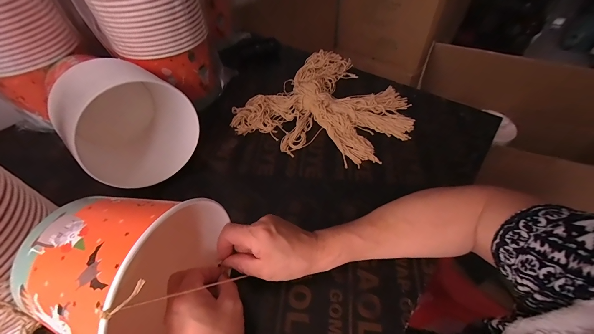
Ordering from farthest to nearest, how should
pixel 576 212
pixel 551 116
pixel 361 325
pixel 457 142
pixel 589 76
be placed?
pixel 551 116
pixel 589 76
pixel 457 142
pixel 361 325
pixel 576 212

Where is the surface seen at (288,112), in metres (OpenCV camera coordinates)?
(-0.017, -0.110, 0.533)

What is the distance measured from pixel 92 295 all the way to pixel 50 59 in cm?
44.9

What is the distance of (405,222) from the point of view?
31.5 centimetres

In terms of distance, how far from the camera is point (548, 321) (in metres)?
0.205

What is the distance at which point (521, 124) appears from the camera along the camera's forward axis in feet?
3.580

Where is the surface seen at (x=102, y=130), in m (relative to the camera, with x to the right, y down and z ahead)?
(-0.331, -0.063, 0.448)

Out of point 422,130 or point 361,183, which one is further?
point 422,130

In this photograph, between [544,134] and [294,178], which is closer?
[294,178]

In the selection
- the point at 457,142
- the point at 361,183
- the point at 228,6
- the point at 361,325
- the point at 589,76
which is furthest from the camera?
the point at 589,76

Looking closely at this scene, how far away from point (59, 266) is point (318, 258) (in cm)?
23.5

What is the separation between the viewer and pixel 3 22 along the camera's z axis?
0.386m

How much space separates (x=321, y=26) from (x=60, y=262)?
1501 millimetres

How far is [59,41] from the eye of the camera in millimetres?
439

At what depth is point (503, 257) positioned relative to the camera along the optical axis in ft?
0.872

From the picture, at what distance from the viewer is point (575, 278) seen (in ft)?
0.670

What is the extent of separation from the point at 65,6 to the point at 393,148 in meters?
0.624

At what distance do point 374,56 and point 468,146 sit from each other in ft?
3.053

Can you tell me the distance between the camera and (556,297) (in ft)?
0.718

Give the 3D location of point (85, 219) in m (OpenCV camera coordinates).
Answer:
(-0.191, 0.048, 0.239)

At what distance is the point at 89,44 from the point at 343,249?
0.591 m

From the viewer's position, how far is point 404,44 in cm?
116.8

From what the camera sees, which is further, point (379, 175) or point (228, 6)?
point (228, 6)
